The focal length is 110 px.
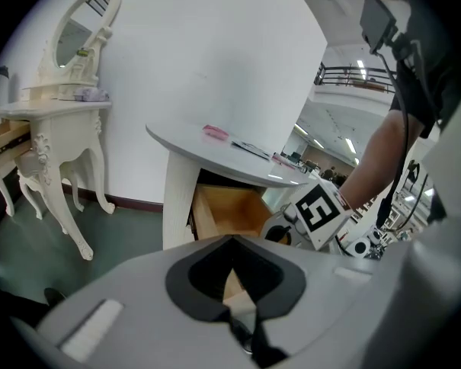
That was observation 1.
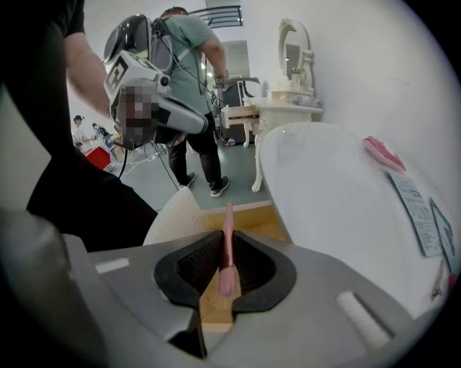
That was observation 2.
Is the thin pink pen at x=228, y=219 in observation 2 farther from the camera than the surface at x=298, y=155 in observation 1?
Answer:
no
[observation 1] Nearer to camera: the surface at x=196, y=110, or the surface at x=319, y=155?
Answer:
the surface at x=196, y=110
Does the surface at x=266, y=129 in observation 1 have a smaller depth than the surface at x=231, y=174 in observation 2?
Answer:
yes
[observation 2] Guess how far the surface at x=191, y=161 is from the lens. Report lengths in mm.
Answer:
around 1642 millimeters
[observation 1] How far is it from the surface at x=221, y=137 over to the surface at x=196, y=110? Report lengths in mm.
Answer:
around 369 millimeters
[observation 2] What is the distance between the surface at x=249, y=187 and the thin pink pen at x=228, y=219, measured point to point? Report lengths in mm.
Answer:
around 1015 millimeters
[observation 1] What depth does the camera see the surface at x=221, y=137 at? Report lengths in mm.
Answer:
around 357 millimeters
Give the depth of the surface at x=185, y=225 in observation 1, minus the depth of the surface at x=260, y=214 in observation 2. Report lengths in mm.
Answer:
95 millimeters
